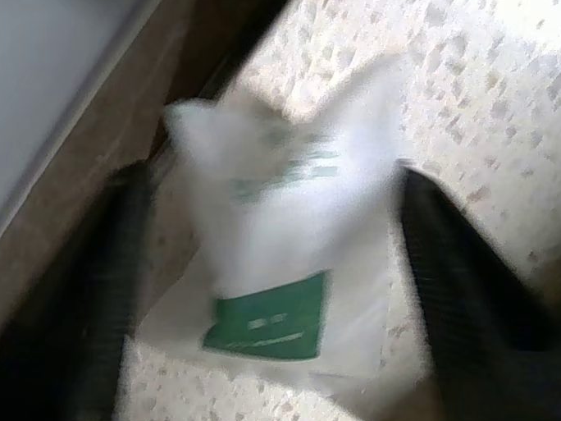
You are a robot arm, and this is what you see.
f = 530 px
Question: Give the pixel coordinates of the speckled counter. Return JSON.
Answer: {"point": [491, 69]}

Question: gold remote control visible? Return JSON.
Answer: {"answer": false}

